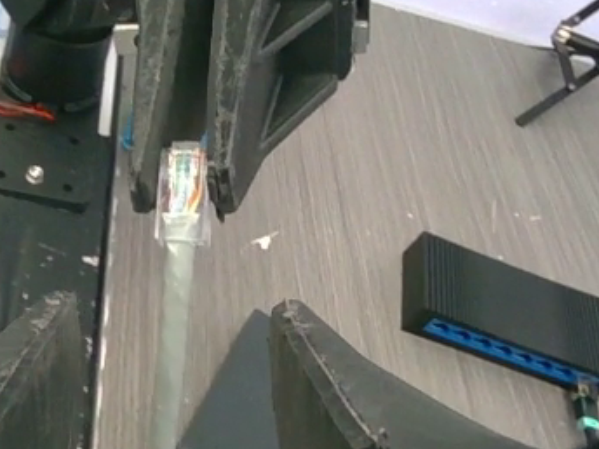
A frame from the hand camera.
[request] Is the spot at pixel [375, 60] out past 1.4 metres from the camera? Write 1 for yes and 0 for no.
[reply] 0
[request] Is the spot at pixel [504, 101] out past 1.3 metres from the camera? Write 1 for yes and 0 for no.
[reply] 0
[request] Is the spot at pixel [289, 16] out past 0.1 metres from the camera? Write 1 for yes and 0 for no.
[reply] 1
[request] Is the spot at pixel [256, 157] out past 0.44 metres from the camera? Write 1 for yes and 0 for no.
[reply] 0
